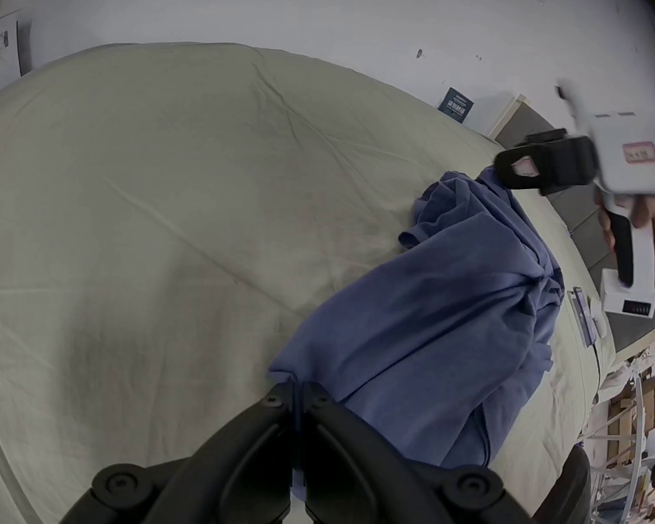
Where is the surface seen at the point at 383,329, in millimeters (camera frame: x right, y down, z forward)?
(34, 40, 143)

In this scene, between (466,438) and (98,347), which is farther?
(466,438)

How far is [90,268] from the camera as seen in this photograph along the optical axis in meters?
0.091

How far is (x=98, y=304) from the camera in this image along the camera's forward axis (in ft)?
0.279

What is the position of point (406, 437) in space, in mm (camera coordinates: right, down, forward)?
(50, 102, 117)

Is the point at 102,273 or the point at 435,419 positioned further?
the point at 435,419

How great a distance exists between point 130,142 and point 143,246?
0.401 ft

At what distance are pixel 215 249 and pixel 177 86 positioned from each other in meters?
0.281

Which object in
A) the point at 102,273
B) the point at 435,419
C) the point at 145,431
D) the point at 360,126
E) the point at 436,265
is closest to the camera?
the point at 145,431

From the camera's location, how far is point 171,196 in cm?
13.6

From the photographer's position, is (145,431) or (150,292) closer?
(145,431)

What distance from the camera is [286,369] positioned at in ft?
0.359

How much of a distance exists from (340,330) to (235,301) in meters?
0.059

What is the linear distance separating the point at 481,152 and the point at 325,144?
0.649 metres

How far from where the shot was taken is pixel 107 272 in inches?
3.73

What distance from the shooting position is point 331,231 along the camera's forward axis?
0.558 ft

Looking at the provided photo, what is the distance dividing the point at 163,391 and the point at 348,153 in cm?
25.7

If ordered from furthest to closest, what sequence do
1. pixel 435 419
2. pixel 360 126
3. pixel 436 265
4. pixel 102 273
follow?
1. pixel 360 126
2. pixel 436 265
3. pixel 435 419
4. pixel 102 273

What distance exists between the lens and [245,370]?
3.98 inches

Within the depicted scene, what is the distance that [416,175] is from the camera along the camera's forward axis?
28.4 centimetres

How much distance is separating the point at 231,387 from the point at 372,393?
0.079 m

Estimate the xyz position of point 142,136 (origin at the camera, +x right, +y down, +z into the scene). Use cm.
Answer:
(-15.9, -11.7, 15.8)

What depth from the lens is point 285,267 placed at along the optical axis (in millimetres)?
140
